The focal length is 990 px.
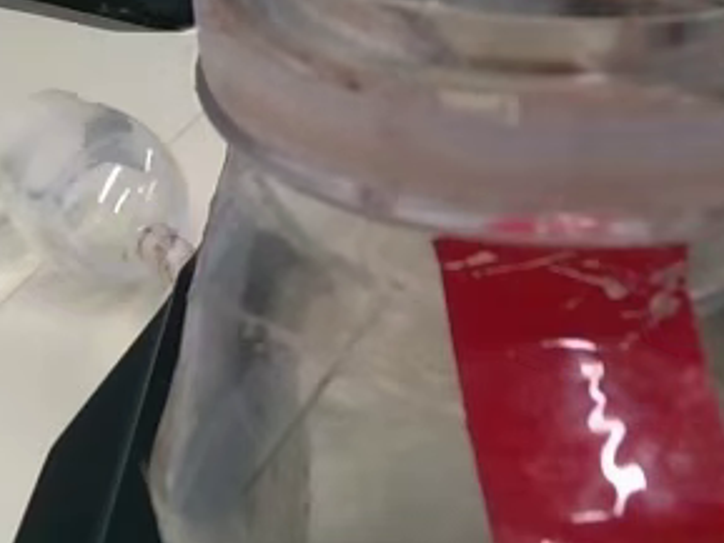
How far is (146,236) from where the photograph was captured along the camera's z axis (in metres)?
0.370

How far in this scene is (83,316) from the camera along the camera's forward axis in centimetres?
39.0

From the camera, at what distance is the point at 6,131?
15.38 inches

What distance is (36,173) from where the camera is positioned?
0.376 metres

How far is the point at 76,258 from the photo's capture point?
385 mm
